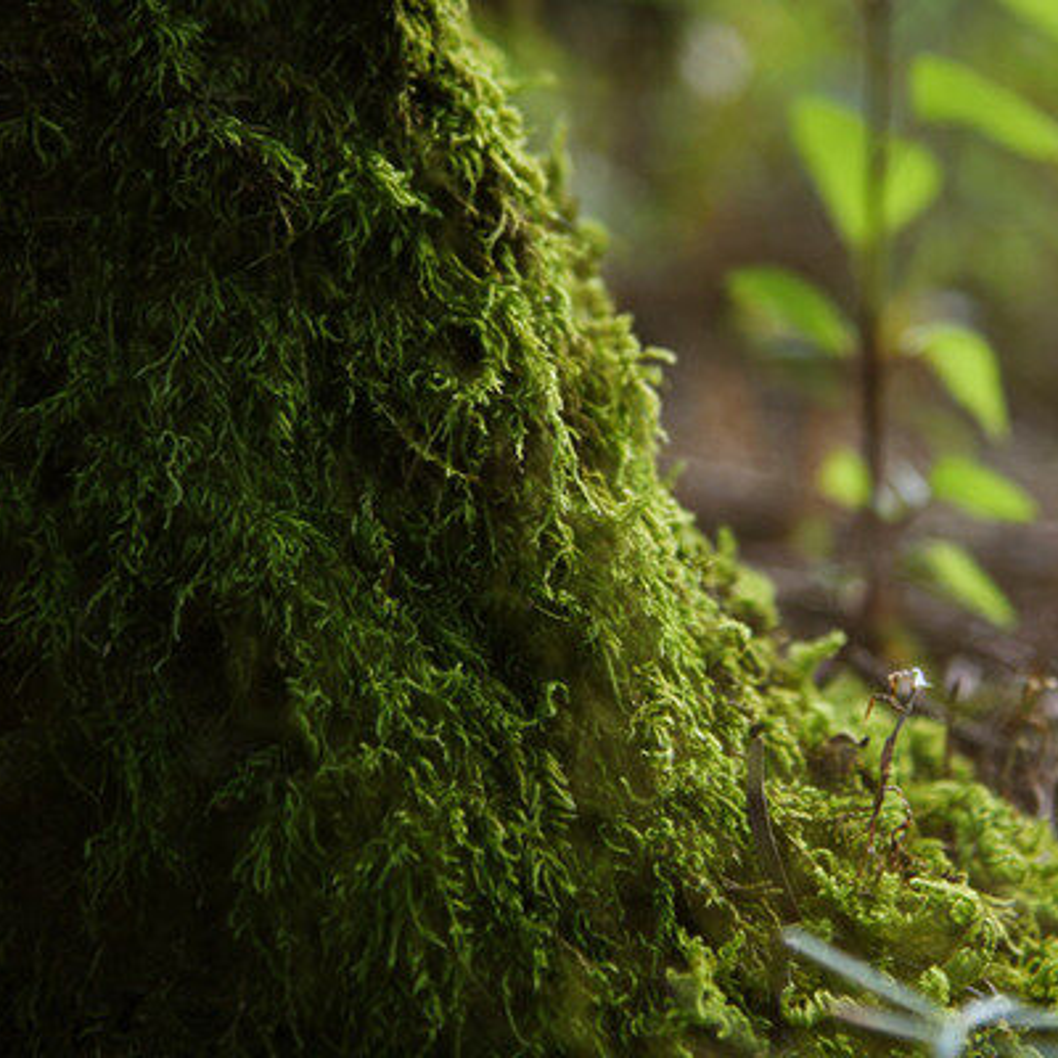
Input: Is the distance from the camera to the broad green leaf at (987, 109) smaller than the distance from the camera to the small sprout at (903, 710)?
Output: no
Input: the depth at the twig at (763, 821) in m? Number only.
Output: 0.20
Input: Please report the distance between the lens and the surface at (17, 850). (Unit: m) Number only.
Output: 0.20
